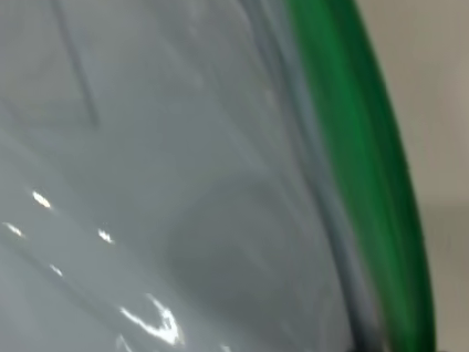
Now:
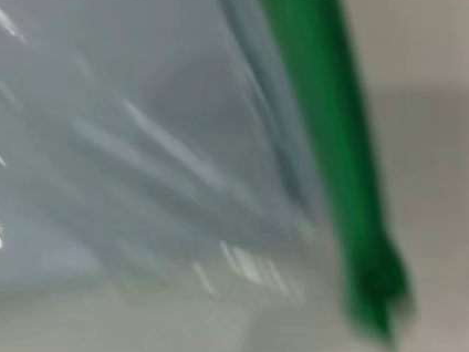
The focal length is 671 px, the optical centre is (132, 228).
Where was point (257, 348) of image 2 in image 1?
out of view
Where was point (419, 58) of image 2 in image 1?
[443, 289]
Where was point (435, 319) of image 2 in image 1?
out of view
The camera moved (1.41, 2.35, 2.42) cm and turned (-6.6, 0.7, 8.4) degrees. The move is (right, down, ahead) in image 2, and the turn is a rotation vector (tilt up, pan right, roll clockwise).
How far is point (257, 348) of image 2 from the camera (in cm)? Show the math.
In image 1: out of view, so can't triangulate
Estimated depth ≈ 17.3 cm
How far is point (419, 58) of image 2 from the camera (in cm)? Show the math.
In image 1: (443, 289)
Lens distortion: small
Corrected for the turn = (443, 289) rotated by (6.6, -0.7, -8.4) degrees = (433, 166)
Shift in y = 166 − 58 = 108 px
Pixels from centre = 166 − 228 = -62 px
Depth = (focal length × move down − pixels from centre × move ahead) / shift = (671 × 2.35 − (-62) × 2.42) / 108 = (1576.85 − (-150.04)) / 108 = 1726.89 / 108 = 16.0 cm
